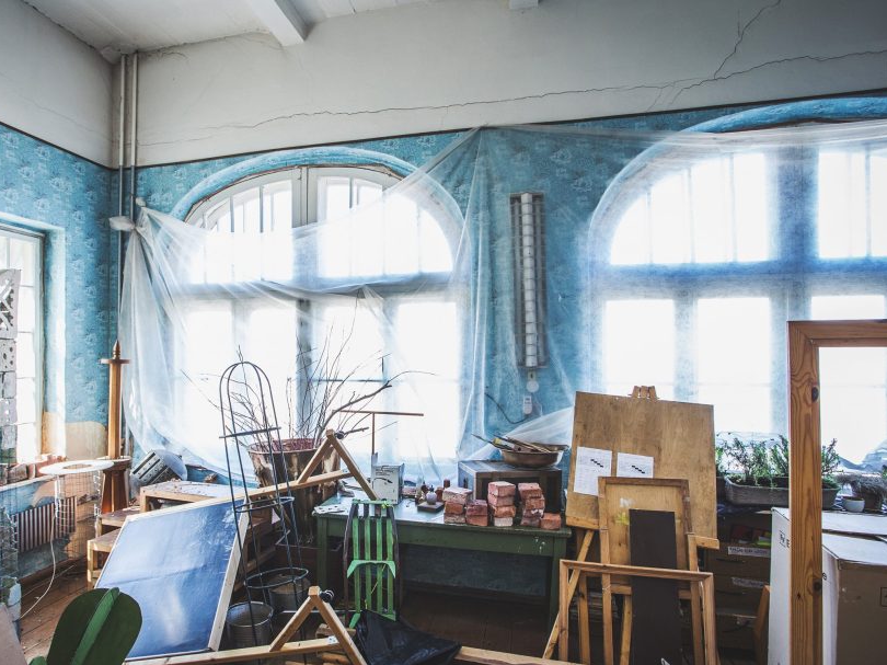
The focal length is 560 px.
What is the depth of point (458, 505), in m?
2.859
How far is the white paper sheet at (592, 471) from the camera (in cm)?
279.1
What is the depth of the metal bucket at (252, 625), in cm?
263.9
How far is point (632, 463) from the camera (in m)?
2.750
